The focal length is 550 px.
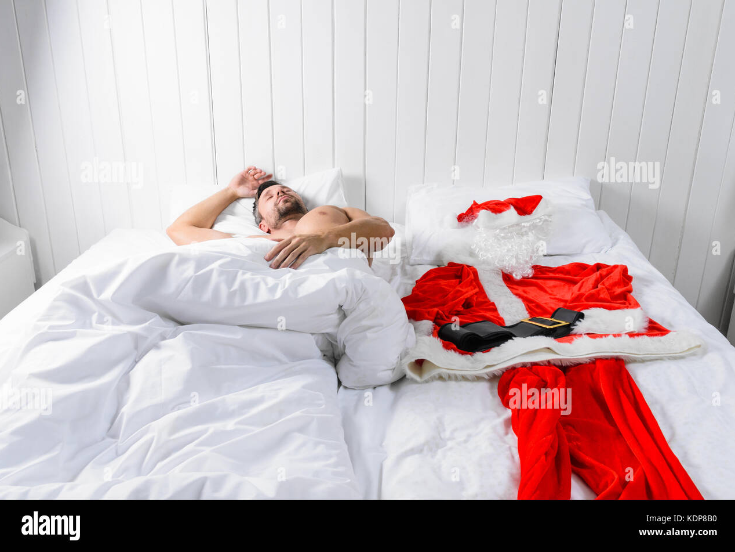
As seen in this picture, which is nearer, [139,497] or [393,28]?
[139,497]

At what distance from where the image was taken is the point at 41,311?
4.14 ft

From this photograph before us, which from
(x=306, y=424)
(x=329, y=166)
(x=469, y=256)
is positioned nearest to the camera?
(x=306, y=424)

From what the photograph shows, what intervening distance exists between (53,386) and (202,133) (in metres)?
1.63

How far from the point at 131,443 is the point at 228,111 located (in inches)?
69.0

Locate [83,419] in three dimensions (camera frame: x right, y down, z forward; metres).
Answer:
(-0.56, 0.28, 1.08)

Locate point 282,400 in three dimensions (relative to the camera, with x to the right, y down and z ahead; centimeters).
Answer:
(-18, 27, 118)

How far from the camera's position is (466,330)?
1.53 m

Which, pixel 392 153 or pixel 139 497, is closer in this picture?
pixel 139 497

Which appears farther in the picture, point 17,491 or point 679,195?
point 679,195

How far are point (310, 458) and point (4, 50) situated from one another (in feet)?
7.85

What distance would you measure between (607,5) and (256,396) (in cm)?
219

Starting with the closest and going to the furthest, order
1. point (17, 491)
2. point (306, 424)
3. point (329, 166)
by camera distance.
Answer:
point (17, 491) < point (306, 424) < point (329, 166)

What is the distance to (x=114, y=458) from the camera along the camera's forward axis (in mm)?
1040

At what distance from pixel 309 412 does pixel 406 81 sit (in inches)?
67.3

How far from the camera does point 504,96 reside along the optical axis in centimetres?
241

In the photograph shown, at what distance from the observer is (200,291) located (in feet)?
4.44

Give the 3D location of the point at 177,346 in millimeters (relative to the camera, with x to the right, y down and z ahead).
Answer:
(-430, 160, 1240)

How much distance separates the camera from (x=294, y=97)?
7.96 ft

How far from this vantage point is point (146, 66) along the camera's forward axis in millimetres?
2398

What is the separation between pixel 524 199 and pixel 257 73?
1277 millimetres

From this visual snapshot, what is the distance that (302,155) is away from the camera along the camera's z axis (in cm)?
250
